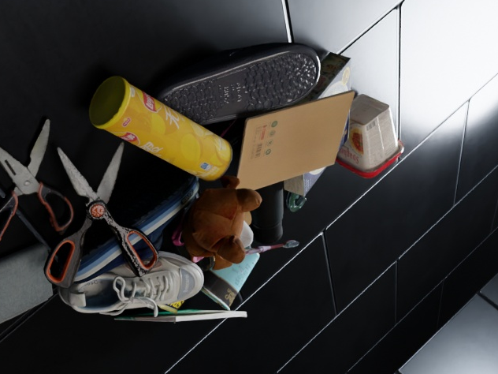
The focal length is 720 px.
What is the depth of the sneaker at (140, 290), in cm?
113.7
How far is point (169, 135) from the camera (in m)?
0.956
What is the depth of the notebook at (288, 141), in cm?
114.2
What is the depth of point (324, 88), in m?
1.227
